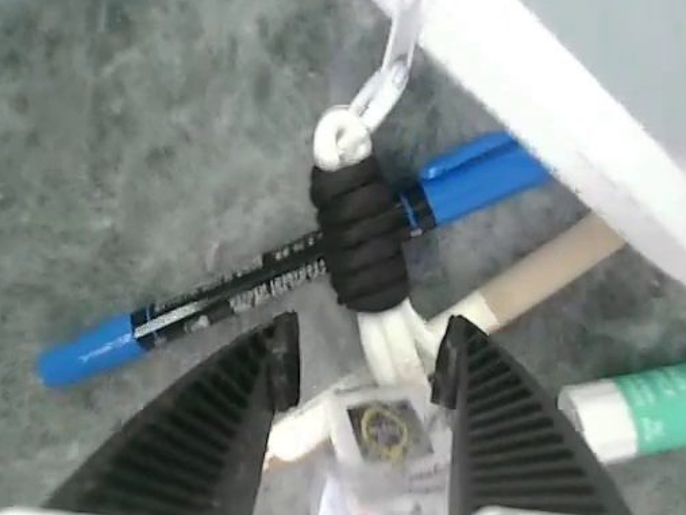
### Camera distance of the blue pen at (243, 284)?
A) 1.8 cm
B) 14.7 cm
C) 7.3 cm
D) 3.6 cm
B)

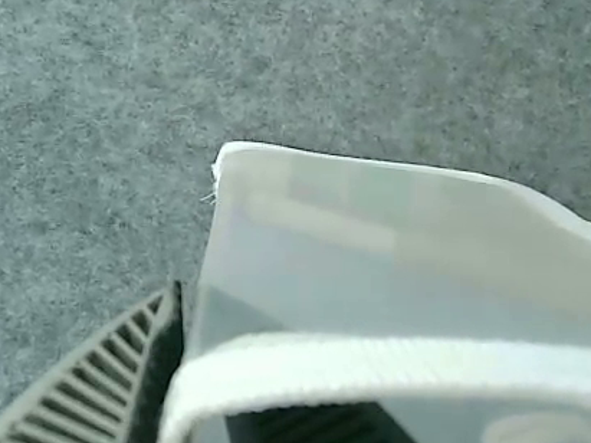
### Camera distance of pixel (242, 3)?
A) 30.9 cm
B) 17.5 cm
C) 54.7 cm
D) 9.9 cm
A)

